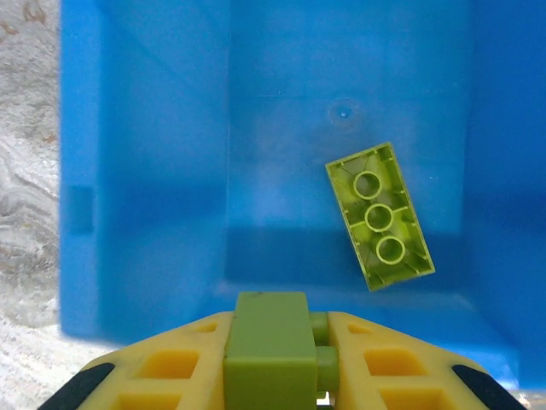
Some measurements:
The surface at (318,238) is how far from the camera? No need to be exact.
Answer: around 0.18 m
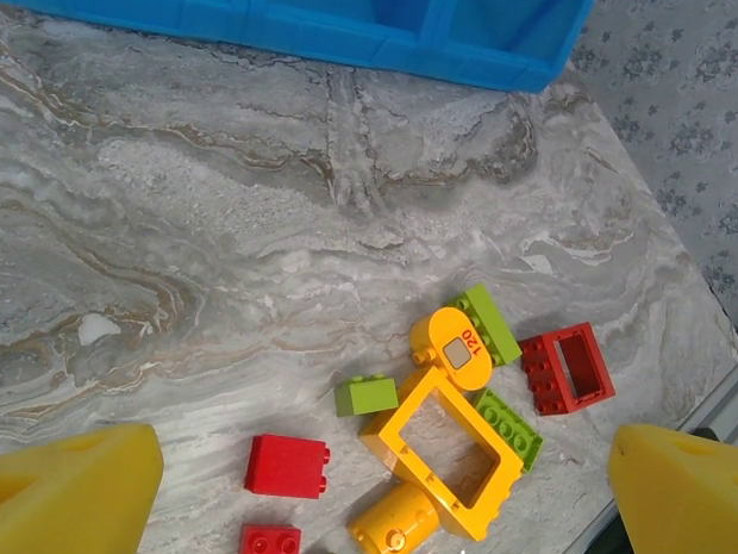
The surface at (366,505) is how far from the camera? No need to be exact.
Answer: around 0.31 m
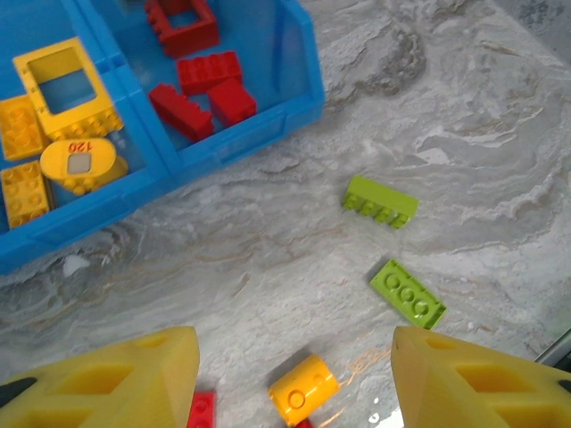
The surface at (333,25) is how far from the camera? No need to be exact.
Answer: around 0.42 m
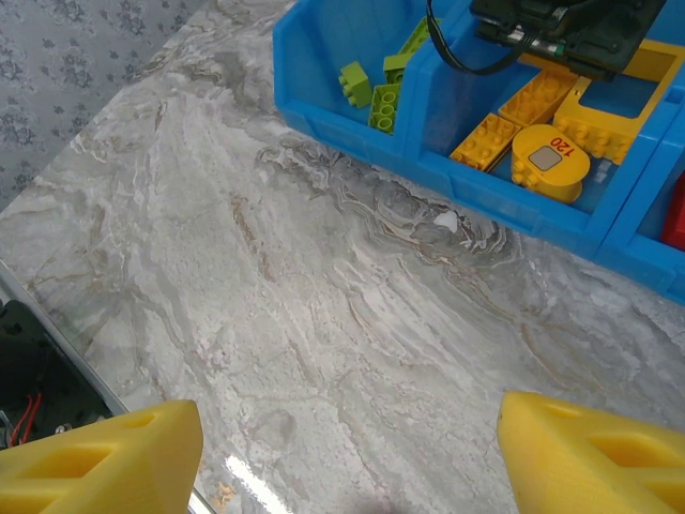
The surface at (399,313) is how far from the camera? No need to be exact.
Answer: around 0.33 m
